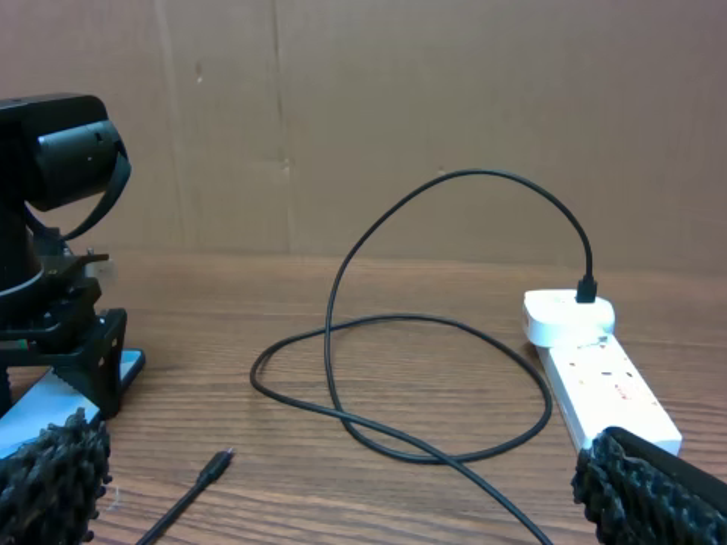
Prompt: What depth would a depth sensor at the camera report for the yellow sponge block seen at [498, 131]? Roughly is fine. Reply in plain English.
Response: I can't tell, because I don't see any yellow sponge block.

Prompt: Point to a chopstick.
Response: The camera can't see the chopstick from here.

